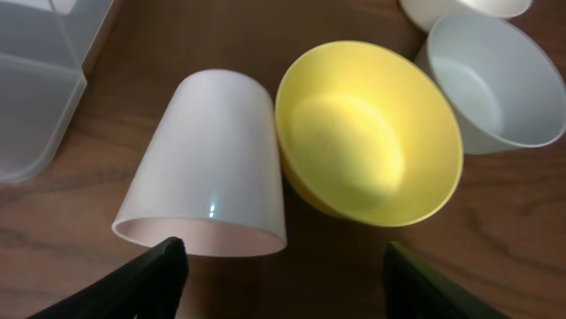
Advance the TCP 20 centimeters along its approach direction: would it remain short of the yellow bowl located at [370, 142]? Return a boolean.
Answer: False
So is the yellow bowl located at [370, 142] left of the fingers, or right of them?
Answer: Right.
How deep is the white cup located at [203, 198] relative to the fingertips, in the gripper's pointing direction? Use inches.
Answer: 0.8 inches.
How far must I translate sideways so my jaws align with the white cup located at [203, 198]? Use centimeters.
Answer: Left by 2.9 centimeters.
